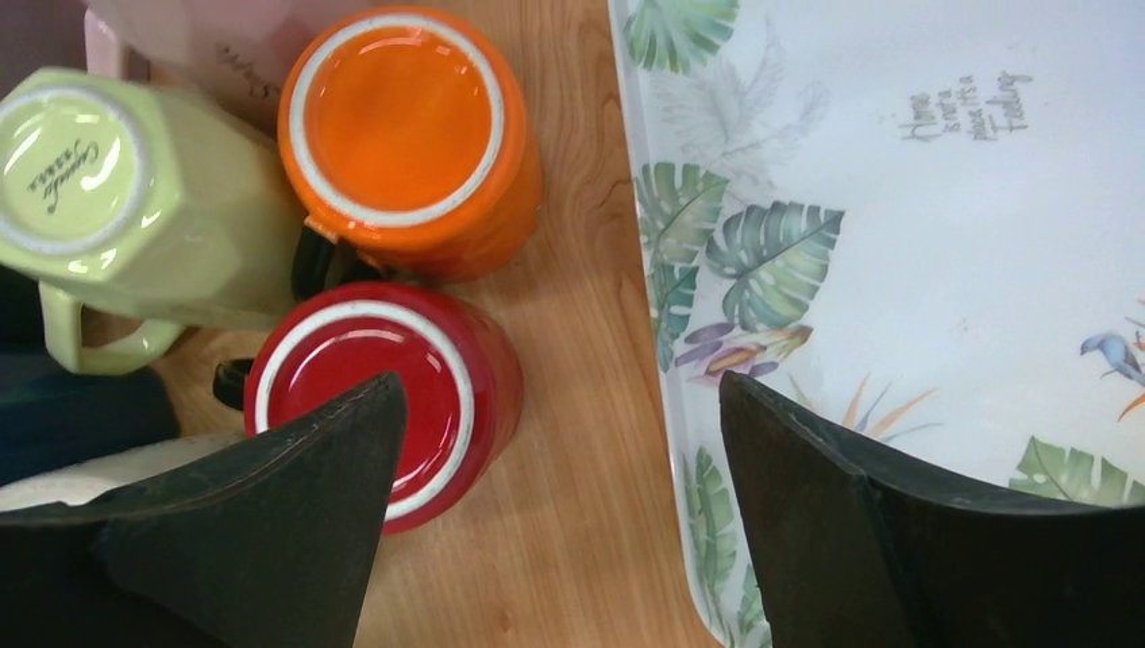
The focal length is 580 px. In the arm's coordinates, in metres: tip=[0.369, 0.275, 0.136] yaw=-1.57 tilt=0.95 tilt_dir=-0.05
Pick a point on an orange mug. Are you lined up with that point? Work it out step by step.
Orange mug: pixel (407, 138)
Spot straight below the gripper: (541, 378)
Offset right in the picture ≈ -0.044 m
Offset up in the picture ≈ 0.080 m
Picture right, in the arm's axes = (cos(yaw), sin(yaw)) = (cos(-1.57), sin(-1.57)) = (0.001, -1.000)
Picture up, in the arm's axes = (-sin(yaw), cos(yaw)) = (1.000, 0.001)
Move = offset right · picture right + offset up · picture up = -0.044 · (0.001, -1.000) + 0.080 · (1.000, 0.001) = (0.080, 0.044) m
Goal = tip + move = (0.369, 0.275) + (0.080, 0.044) = (0.449, 0.319) m
Length of the move = √(0.080² + 0.044²) = 0.091 m
Lined up (within 0.02 m)? 0.091 ≥ 0.02, so no
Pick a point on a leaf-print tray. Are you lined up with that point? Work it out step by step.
Leaf-print tray: pixel (889, 154)
Spot straight below the gripper: (541, 378)
Offset right in the picture ≈ 0.160 m
Offset up in the picture ≈ 0.101 m
Picture right, in the arm's axes = (cos(yaw), sin(yaw)) = (cos(-1.57), sin(-1.57)) = (0.001, -1.000)
Picture up, in the arm's axes = (-sin(yaw), cos(yaw)) = (1.000, 0.001)
Move = offset right · picture right + offset up · picture up = 0.160 · (0.001, -1.000) + 0.101 · (1.000, 0.001) = (0.101, -0.160) m
Goal = tip + move = (0.369, 0.275) + (0.101, -0.160) = (0.470, 0.115) m
Length of the move = √(0.101² + (-0.160)²) = 0.189 m
Lined up (within 0.02 m)? 0.189 ≥ 0.02, so no
